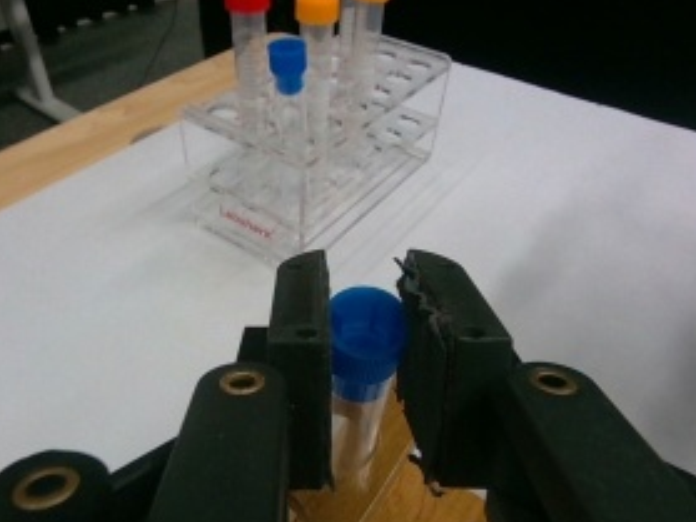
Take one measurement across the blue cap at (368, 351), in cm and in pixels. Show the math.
Actual size ≈ 1.9 cm
Endpoints: (366, 287), (371, 397)
Size in pixels = √((371 - 366)² + (397 - 287)²) = 110 px
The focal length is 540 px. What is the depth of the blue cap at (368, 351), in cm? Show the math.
Distance = focal length · actual size / size in pixels = 540 · 1.9 / 110 = 9.3 cm
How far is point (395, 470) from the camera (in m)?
0.114
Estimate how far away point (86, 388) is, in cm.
23.9
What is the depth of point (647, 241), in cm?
32.7
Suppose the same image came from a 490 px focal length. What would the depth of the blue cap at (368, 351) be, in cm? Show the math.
Distance = focal length · actual size / size in pixels = 490 · 1.9 / 110 = 8.5 cm
